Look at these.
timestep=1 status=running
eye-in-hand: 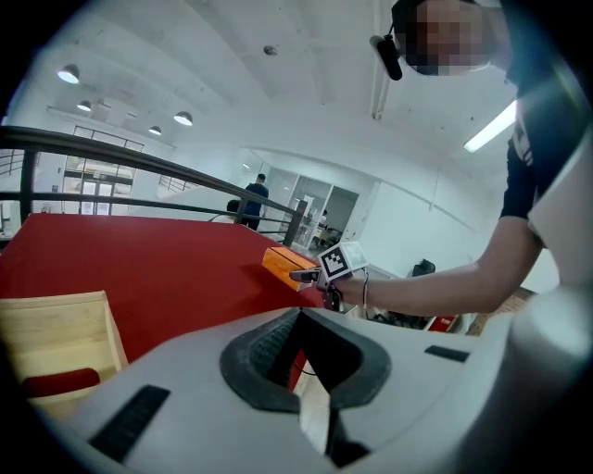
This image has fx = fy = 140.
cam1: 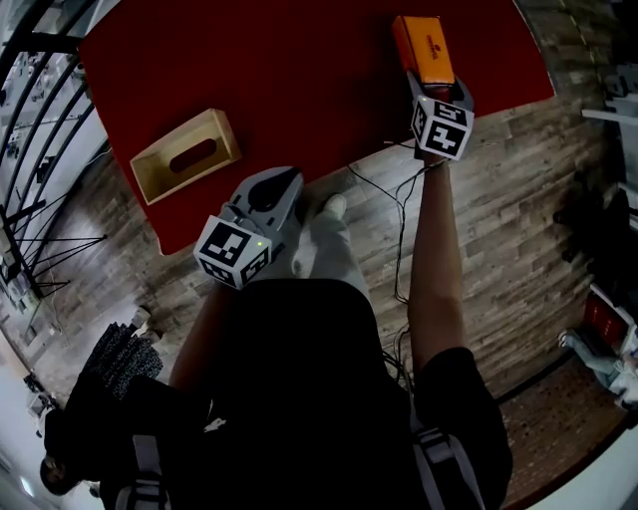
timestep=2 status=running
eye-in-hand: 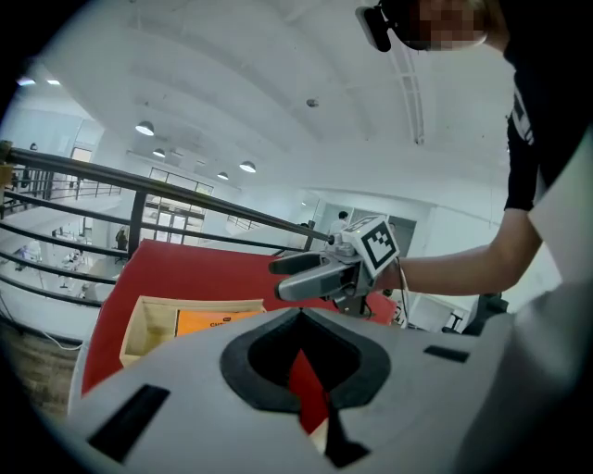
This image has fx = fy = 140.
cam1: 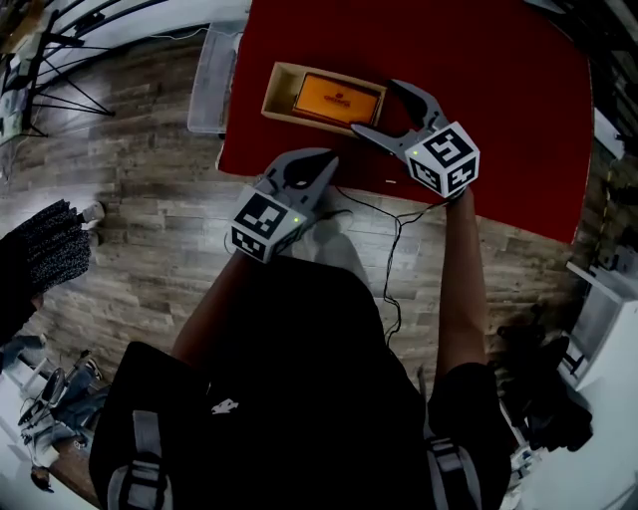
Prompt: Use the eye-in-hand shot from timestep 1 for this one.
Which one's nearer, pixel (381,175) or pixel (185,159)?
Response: pixel (381,175)

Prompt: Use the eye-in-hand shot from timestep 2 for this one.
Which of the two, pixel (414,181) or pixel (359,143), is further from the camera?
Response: pixel (359,143)

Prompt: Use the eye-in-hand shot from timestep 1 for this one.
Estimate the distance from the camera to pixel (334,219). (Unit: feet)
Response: 15.9 feet

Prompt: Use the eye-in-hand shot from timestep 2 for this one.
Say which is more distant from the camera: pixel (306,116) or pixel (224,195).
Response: pixel (224,195)

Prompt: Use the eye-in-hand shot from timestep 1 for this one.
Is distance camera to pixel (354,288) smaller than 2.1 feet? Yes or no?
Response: yes

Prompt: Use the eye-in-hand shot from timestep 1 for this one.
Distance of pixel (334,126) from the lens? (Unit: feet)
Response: 7.7 feet

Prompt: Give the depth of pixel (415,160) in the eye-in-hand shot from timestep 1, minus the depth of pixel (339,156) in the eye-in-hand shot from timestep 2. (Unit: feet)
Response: -4.2 feet

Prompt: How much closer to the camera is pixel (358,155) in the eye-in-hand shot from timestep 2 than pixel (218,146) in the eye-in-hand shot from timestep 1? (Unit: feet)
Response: 1.7 feet

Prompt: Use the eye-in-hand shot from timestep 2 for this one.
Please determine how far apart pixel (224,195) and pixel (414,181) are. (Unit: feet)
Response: 24.1 feet

